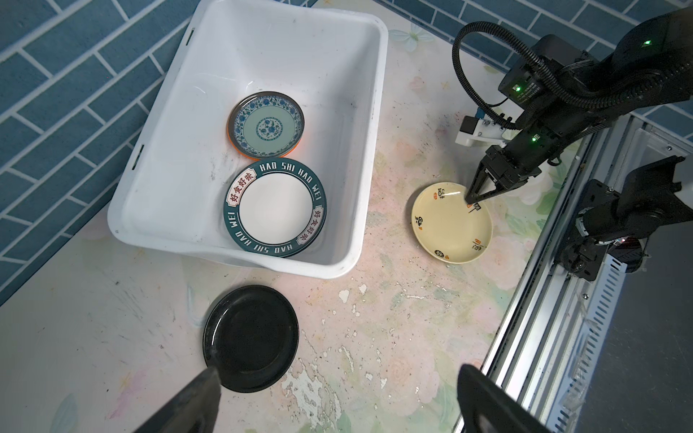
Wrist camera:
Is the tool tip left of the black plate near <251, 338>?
No.

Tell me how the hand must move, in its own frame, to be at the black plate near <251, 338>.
Left 0.135 m / down 0.225 m / forward 0.224 m.

